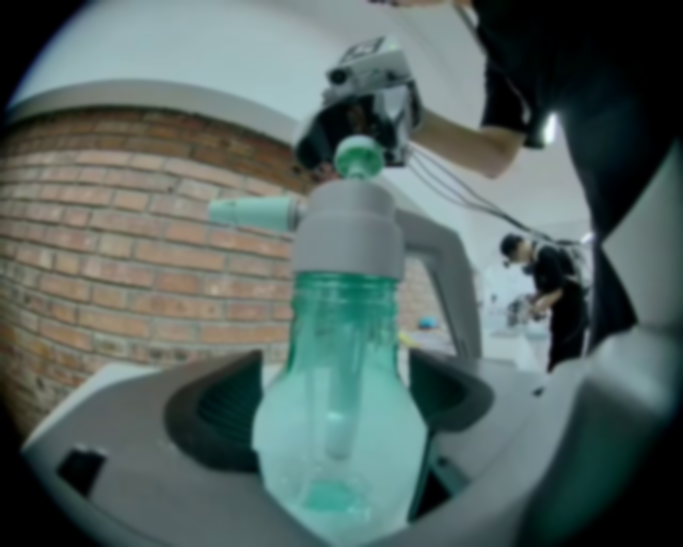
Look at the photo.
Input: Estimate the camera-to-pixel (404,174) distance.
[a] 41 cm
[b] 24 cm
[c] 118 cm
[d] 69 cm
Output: d
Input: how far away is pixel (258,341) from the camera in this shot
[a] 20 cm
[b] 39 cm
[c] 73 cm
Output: b
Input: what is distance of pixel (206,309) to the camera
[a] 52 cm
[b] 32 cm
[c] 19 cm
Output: b
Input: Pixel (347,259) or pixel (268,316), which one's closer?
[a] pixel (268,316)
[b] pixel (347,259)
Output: b
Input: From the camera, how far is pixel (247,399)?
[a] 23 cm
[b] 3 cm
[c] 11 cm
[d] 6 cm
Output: d
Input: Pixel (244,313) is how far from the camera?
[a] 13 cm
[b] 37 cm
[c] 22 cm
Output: b
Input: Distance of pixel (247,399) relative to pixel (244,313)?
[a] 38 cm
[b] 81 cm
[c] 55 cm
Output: a
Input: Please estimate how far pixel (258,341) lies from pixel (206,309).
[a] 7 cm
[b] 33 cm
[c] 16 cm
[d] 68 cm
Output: c
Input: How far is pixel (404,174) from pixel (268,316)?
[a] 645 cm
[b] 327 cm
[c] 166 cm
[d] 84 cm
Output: d
